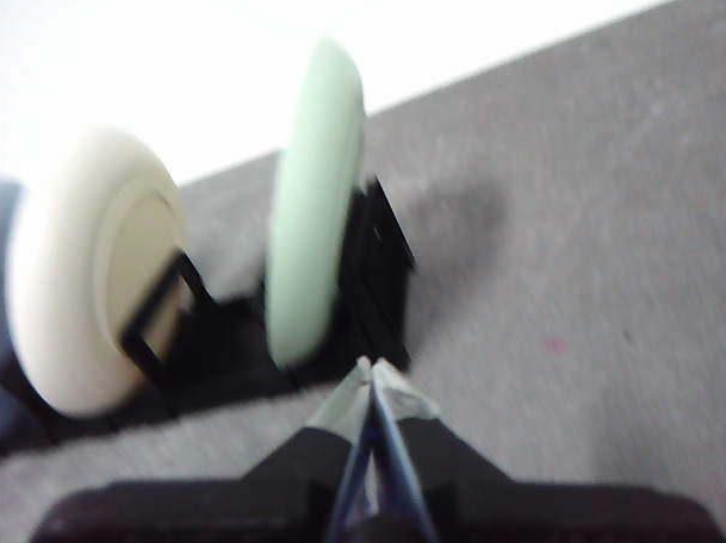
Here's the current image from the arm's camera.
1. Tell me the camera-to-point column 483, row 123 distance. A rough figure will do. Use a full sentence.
From the viewpoint of this photo, point column 483, row 123 is 58cm away.
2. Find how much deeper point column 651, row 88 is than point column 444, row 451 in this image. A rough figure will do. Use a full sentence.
The camera's distance to point column 651, row 88 is greater than its distance to point column 444, row 451 by 39cm.
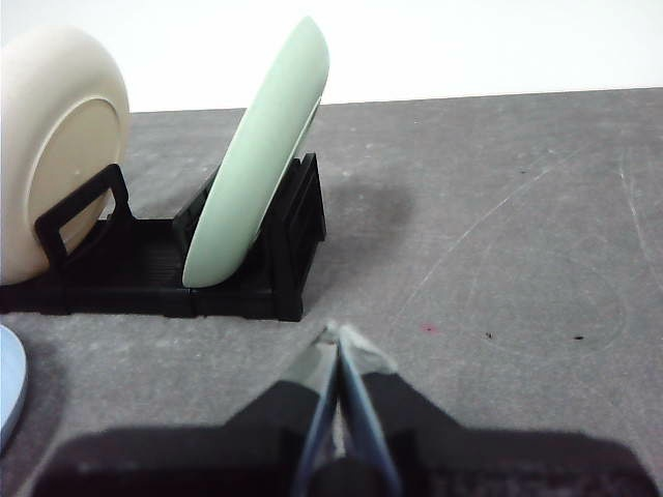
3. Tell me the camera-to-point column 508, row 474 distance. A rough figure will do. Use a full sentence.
From the viewpoint of this photo, point column 508, row 474 is 5cm away.
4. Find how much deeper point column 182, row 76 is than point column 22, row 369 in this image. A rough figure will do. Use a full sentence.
The camera's distance to point column 182, row 76 is greater than its distance to point column 22, row 369 by 49cm.
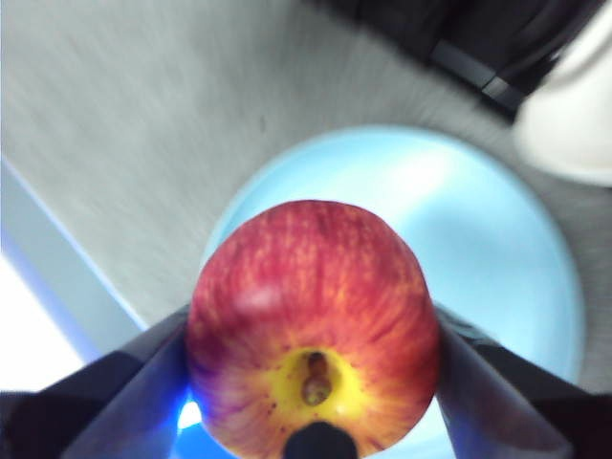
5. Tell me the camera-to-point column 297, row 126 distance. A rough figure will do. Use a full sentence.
From the viewpoint of this photo, point column 297, row 126 is 28cm away.
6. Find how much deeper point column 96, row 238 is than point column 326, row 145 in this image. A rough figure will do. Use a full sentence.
The camera's distance to point column 96, row 238 is greater than its distance to point column 326, row 145 by 5cm.
